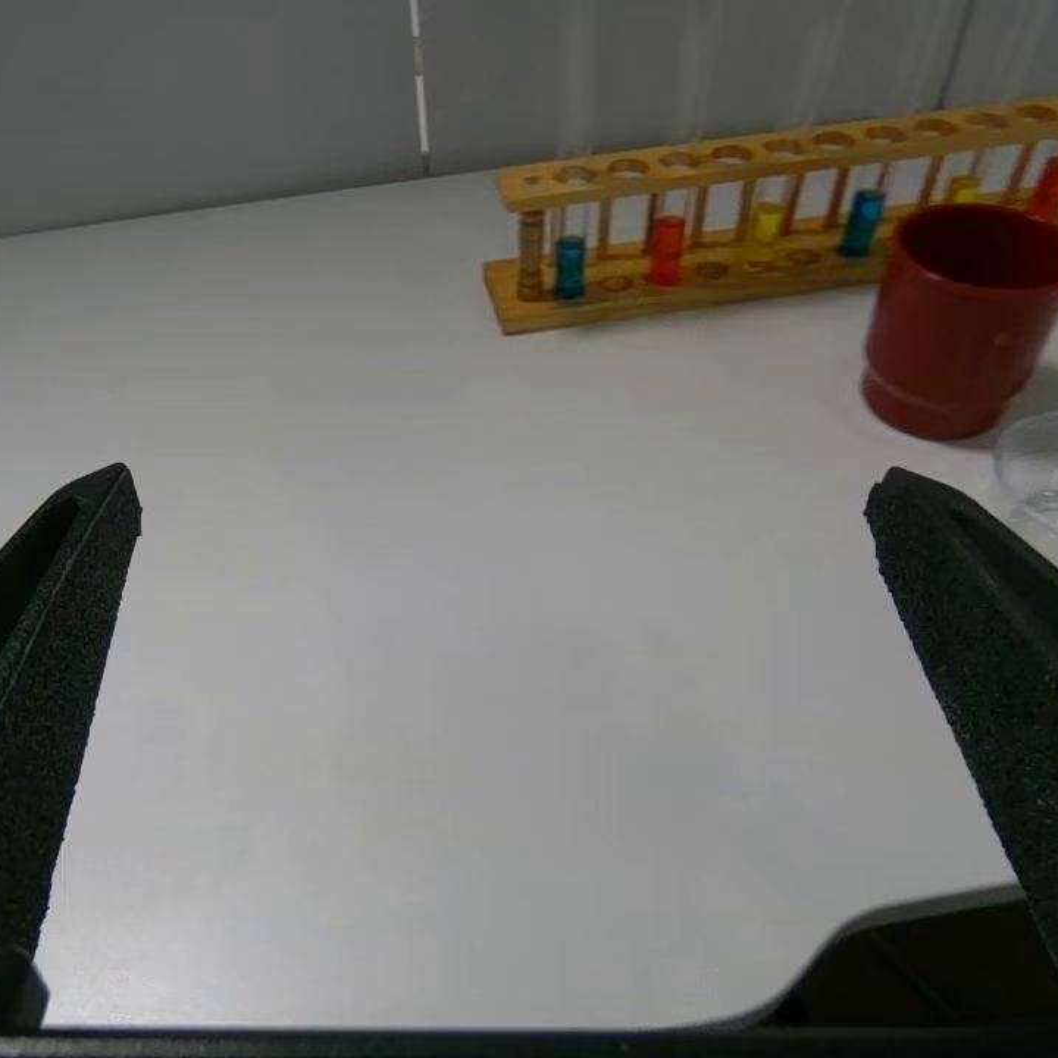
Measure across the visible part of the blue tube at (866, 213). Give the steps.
True size ~ 4.0 cm
Edges: (854, 257), (873, 189)
Apparent size = sqrt((873 - 854)**2 + (257 - 189)**2) = 71 px
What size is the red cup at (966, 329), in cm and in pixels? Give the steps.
True size ~ 11.4 cm
Edges: (936, 437), (1002, 207)
Apparent size = sqrt((1002 - 936)**2 + (437 - 207)**2) = 239 px
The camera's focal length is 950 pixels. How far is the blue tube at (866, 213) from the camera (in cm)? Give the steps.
Distance = focal length * true size / apparent size = 950 * 4.0 / 71 = 53.5 cm
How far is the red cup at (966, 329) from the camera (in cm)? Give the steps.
Distance = focal length * true size / apparent size = 950 * 11.4 / 239 = 45.3 cm
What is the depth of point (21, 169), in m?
0.678
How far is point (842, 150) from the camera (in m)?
0.504
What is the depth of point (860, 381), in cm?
49.9
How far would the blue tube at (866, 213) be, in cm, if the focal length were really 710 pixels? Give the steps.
Distance = focal length * true size / apparent size = 710 * 4.0 / 71 = 40.0 cm
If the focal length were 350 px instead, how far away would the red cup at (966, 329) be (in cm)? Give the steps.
Distance = focal length * true size / apparent size = 350 * 11.4 / 239 = 16.7 cm
